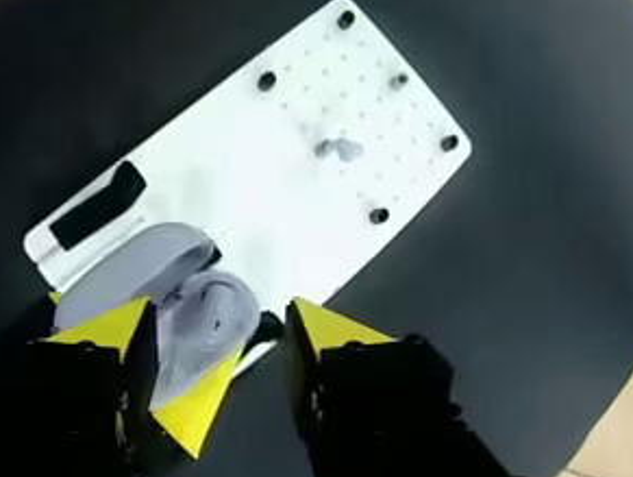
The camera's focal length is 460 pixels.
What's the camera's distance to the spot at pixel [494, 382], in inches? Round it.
Maybe 14 inches.

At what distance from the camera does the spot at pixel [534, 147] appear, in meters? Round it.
Estimated at 0.36 meters.

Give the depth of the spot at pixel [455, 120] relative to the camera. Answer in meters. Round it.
Its depth is about 0.34 meters.

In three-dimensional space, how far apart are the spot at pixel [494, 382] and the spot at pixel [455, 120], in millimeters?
My estimate is 215 millimeters.

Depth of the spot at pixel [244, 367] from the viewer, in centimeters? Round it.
Depth: 30 centimeters.

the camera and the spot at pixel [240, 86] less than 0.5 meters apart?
yes

